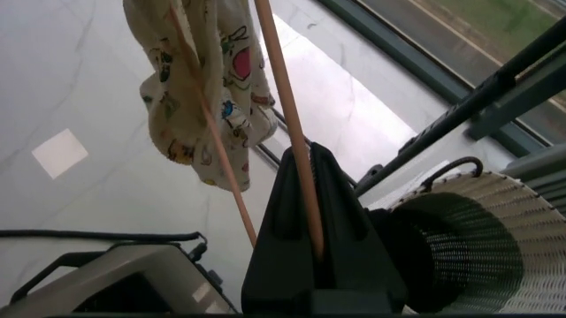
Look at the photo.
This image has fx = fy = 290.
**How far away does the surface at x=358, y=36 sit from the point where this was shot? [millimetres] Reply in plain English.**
From the lens, the surface at x=358, y=36 is about 1347 mm away.

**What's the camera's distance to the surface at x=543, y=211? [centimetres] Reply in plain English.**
The estimated depth of the surface at x=543, y=211 from the camera is 65.3 cm.

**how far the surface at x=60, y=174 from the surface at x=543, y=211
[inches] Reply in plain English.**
A straight line from the surface at x=60, y=174 to the surface at x=543, y=211 would be 56.7 in long.

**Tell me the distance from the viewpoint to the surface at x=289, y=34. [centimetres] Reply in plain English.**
The surface at x=289, y=34 sits 132.0 cm from the camera.

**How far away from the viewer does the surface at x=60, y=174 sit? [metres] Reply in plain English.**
Along the camera's viewing axis, the surface at x=60, y=174 is 1.007 m out.

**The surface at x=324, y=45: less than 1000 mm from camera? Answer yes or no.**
no

